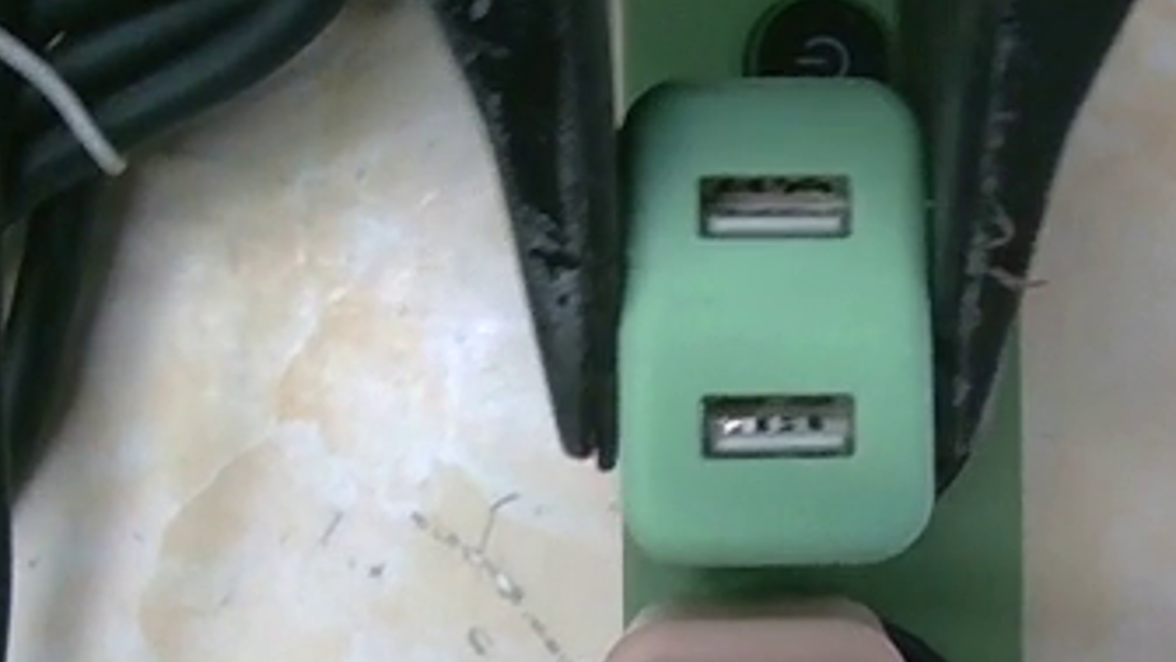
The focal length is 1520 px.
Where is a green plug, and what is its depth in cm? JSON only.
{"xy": [775, 338], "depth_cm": 12.1}
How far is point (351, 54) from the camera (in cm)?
19.7
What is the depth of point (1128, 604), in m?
0.202
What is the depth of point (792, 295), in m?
0.122
